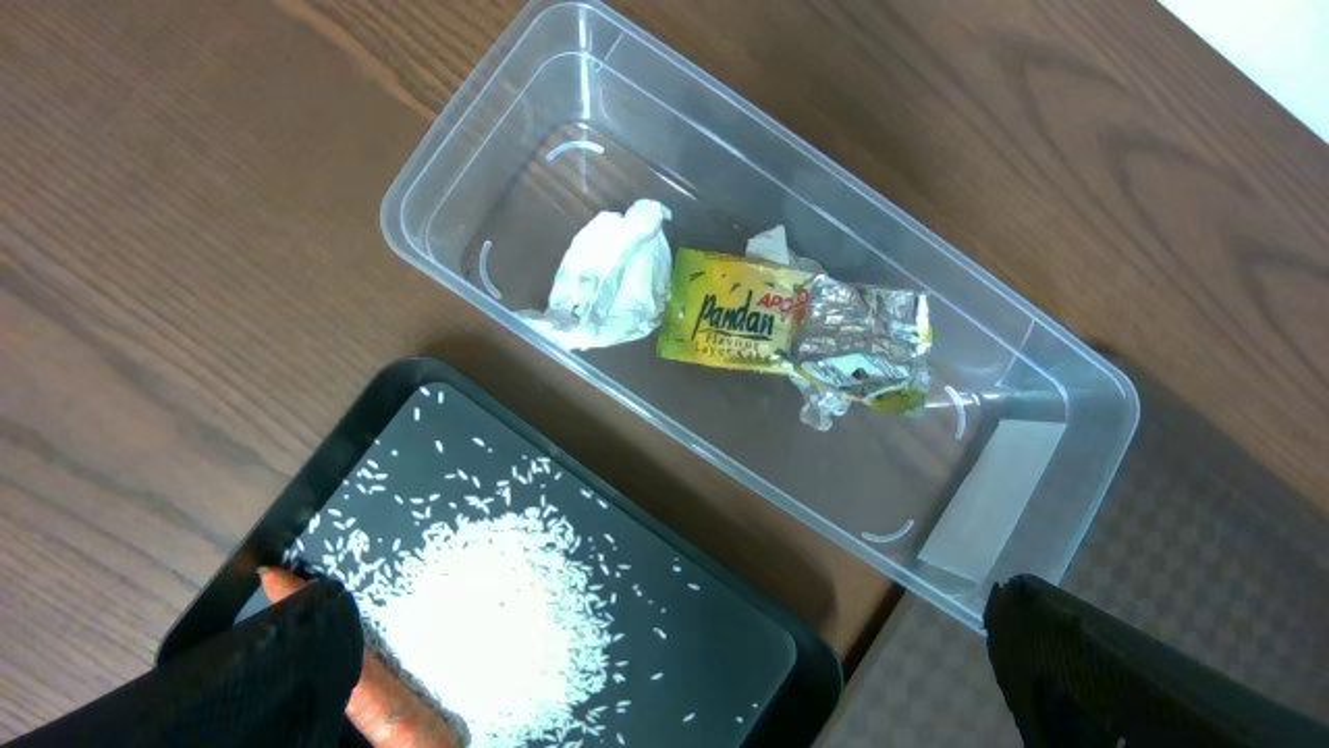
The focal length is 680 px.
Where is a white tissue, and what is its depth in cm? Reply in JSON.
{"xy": [611, 279], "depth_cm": 32.5}
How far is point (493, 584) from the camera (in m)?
0.343
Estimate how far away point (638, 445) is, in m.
0.362
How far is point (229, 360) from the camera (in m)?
0.335
